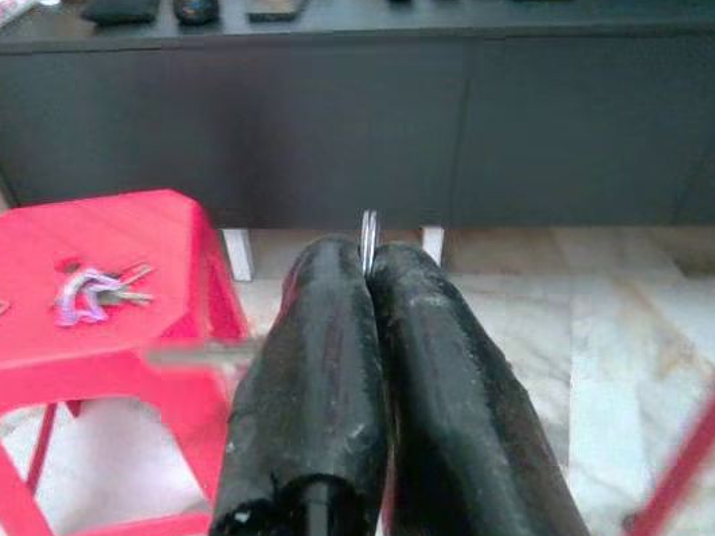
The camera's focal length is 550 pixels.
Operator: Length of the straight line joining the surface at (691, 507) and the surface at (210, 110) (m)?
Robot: I'd say 0.78 m.
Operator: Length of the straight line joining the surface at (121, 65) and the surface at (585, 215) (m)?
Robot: I'd say 0.80 m.
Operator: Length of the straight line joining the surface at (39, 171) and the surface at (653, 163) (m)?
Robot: I'd say 1.03 m.
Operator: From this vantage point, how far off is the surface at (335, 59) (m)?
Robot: About 0.80 m.
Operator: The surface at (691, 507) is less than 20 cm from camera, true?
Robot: no
